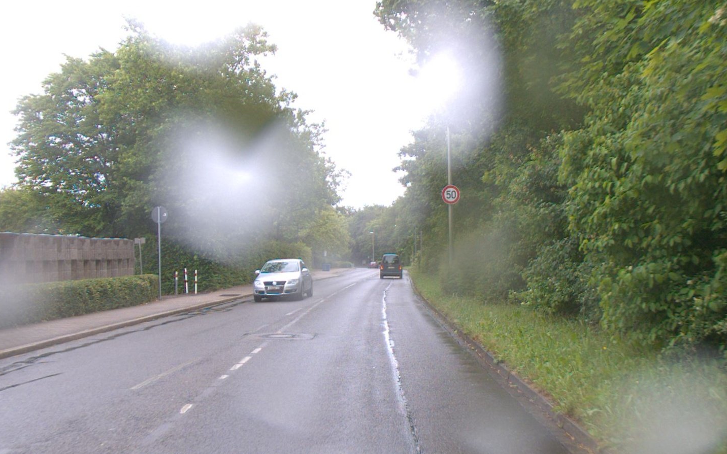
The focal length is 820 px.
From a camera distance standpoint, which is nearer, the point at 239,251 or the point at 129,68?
the point at 129,68

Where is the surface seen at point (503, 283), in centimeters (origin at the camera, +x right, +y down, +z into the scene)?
(311, 119, 1811)

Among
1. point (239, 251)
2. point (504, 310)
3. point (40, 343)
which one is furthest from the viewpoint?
point (239, 251)

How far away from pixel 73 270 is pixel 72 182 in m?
15.6

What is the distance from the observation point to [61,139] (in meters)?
38.8

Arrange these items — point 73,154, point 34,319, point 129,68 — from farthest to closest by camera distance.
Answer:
1. point 73,154
2. point 129,68
3. point 34,319

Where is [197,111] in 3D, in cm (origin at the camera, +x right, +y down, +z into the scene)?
(-727, -480, 3601)

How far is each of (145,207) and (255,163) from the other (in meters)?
6.58

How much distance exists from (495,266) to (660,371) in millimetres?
9817

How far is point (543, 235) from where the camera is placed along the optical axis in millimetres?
14625

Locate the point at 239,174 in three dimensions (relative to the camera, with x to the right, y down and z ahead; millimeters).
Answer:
(-5760, -2321, 38156)

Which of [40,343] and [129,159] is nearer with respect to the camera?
[40,343]

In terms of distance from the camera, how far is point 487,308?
17.7 meters

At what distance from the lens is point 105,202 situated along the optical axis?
125ft

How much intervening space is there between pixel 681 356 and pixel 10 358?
34.1ft

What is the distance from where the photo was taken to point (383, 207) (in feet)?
87.3

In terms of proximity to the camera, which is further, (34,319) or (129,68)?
(129,68)

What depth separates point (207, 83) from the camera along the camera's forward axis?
116 feet

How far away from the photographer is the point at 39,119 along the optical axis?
42.4 meters

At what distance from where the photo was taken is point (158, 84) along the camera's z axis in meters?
36.1

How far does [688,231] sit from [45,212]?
35076mm

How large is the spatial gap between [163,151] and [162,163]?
0.89m

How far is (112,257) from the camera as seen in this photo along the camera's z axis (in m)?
26.8
